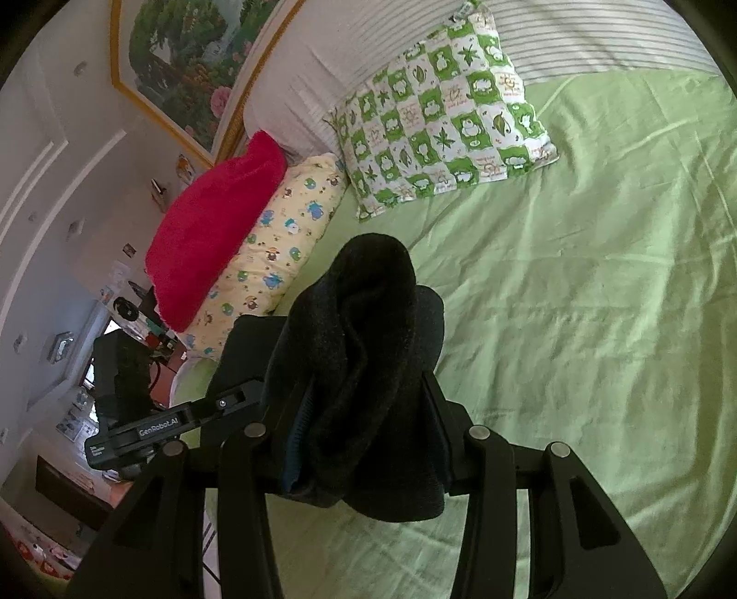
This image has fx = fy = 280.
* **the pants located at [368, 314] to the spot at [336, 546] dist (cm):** 21
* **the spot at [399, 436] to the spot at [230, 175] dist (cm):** 61
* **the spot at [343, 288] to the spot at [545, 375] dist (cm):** 14
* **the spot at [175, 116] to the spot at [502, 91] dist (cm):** 144
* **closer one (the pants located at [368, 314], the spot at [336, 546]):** pants located at [368, 314]
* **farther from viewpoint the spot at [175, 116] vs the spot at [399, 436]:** spot at [175, 116]
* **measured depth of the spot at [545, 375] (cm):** 15
